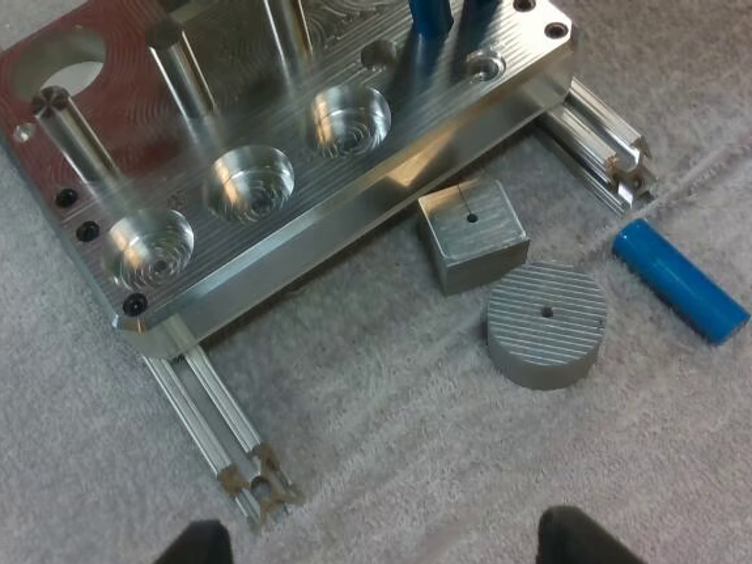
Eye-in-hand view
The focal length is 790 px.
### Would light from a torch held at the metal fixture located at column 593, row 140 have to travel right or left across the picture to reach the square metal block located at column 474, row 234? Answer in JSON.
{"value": "left"}

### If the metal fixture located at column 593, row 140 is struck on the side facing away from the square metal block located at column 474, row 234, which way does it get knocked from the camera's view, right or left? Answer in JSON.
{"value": "left"}

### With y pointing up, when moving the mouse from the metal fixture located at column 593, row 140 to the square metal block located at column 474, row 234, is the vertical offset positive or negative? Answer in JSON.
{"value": "negative"}

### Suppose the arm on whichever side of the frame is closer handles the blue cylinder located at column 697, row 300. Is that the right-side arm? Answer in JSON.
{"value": "yes"}

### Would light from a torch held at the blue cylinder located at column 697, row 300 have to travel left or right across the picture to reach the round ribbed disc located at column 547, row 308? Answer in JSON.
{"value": "left"}

